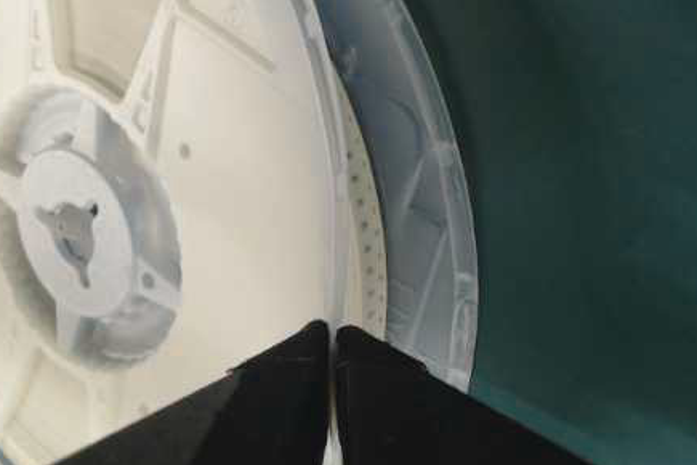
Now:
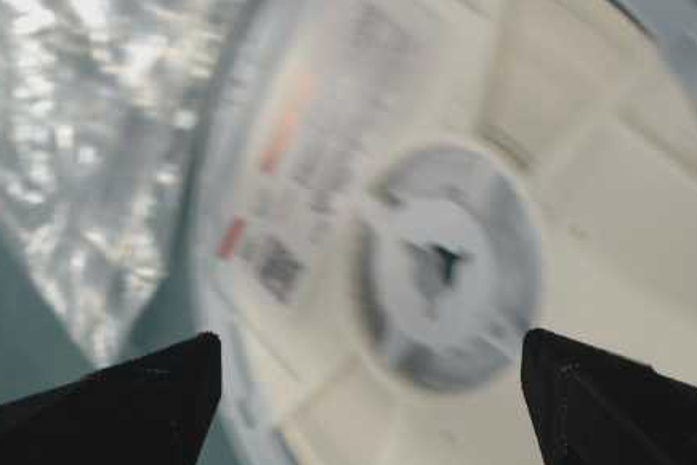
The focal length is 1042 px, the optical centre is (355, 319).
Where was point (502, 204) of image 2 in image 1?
[110, 140]
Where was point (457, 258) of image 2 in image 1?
[90, 213]
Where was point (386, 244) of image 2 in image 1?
[24, 217]
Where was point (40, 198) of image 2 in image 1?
out of view
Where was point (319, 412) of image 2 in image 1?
[26, 419]
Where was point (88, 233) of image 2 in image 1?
out of view
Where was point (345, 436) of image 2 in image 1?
[57, 438]
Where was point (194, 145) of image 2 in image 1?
out of view
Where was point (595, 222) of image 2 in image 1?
[197, 132]
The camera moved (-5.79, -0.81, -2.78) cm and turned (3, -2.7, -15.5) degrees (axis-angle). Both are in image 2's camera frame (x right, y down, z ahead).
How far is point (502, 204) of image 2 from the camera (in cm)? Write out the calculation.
In image 1: (110, 140)
Lens distortion: small
With the camera's turn undone = (110, 140) rotated by (-3, 2.7, 15.5) degrees = (211, 145)
Parallax in x = 211 − 502 = -291 px
Pixels from centre = 211 − 355 = -144 px
Depth = (focal length × move right − pixels from centre × move ahead) ÷ parallax = (1042 × (-5.79) − (-144) × (-2.78)) ÷ (-291) = (-6033.18 − 400.32) ÷ (-291) = -6433.5 ÷ (-291) = 22.1 cm
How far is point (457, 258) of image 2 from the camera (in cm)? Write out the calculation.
In image 1: (90, 213)
Lens distortion: small
With the camera's turn undone = (90, 213) rotated by (-3, 2.7, 15.5) degrees = (172, 209)
Parallax in x = 172 − 457 = -285 px
Pixels from centre = 172 − 355 = -183 px
Depth = (focal length × move right − pixels from centre × move ahead) ÷ parallax = (1042 × (-5.79) − (-183) × (-2.78)) ÷ (-285) = (-6033.18 − 508.74) ÷ (-285) = -6541.92 ÷ (-285) = 23.0 cm
